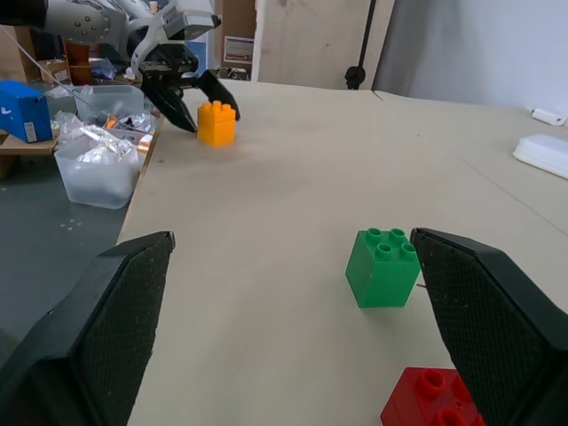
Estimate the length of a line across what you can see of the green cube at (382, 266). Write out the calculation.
True size ≈ 4.9 cm
Opposite edges: (382, 230), (382, 307)
Size in the image = 307 - 230 = 77 px
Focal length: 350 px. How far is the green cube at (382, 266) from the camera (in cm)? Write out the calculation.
Distance from the camera = focal length · true size / size in the image = 350 · 4.9 / 77 = 22.3 cm
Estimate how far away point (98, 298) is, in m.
0.063
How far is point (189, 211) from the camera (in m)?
0.293
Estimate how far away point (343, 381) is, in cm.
17.5
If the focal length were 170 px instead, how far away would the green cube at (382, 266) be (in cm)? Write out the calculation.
Distance from the camera = focal length · true size / size in the image = 170 · 4.9 / 77 = 10.8 cm
